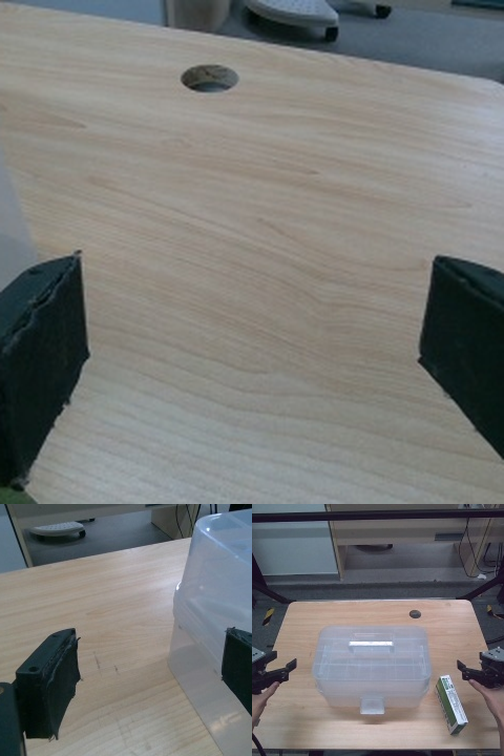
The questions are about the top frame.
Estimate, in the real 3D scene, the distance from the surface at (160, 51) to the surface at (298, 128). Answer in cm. around 17.2 centimetres
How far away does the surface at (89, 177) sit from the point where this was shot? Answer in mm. around 297 millimetres
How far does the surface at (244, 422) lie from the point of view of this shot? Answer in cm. around 19.6 centimetres
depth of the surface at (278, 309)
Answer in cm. around 23.7 centimetres
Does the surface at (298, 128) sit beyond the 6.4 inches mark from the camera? yes
